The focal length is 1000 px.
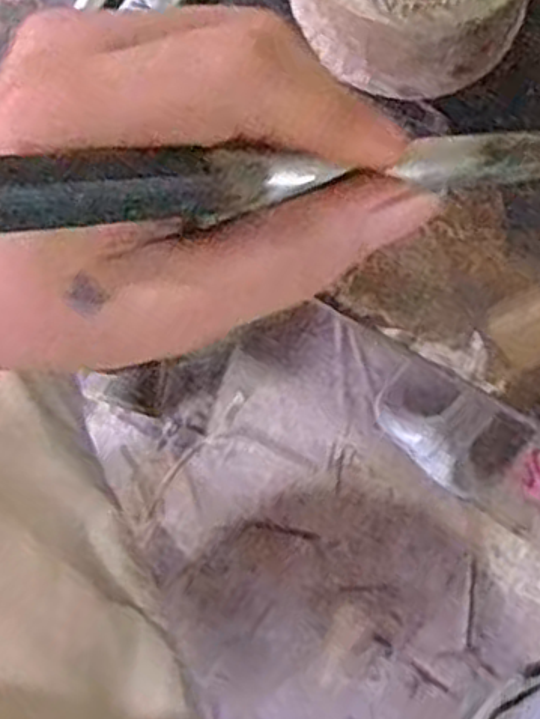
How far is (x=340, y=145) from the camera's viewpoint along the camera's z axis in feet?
0.694

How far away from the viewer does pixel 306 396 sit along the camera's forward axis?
0.970 meters

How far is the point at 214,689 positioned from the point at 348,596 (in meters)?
0.145

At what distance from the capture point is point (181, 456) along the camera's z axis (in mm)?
980

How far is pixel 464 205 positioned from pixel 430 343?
0.063 metres

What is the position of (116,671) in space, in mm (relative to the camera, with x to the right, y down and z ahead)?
(-74, 146, 522)

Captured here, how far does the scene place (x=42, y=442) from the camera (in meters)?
0.551

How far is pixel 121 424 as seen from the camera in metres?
0.981

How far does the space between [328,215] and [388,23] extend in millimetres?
170

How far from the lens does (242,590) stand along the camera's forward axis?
0.977 meters

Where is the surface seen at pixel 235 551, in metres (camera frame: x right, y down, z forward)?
(-0.031, 0.171, 0.976)

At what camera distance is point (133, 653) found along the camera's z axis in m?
0.531

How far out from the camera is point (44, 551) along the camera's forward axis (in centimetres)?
53.2

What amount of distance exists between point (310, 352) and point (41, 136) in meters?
0.776

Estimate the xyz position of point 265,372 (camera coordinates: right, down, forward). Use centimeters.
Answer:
(-0.4, 0.8, 97.5)

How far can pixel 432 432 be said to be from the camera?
73.8 cm

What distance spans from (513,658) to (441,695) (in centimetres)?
7.3
